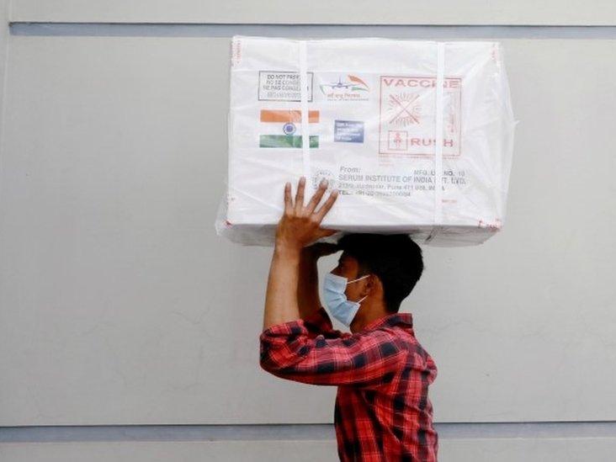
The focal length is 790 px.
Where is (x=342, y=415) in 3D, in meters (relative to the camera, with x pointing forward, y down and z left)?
(2.15, 0.50, -0.10)

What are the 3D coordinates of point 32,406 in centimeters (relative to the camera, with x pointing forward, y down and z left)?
(297, 65, 102)

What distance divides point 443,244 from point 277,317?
60 cm

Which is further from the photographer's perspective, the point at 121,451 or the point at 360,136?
the point at 121,451

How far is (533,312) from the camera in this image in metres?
2.97

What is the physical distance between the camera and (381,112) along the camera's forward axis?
2009 mm

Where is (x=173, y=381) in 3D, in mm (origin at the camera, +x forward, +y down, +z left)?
(2972, 564, 502)

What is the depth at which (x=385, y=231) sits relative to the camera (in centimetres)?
207

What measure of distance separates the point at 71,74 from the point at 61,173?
1.25ft

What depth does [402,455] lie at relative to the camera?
2032 millimetres

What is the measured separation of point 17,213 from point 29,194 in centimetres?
8

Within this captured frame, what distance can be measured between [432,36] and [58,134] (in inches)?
57.8

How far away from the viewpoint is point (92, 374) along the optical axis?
2974 millimetres

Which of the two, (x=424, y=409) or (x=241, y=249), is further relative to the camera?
(x=241, y=249)

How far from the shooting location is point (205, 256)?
300 cm

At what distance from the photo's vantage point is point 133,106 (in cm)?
302

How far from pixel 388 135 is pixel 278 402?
53.2 inches

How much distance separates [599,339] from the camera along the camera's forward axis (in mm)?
2956

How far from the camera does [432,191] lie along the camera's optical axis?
1.98 meters

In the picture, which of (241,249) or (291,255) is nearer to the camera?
(291,255)

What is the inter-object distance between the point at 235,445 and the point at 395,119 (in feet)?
5.01
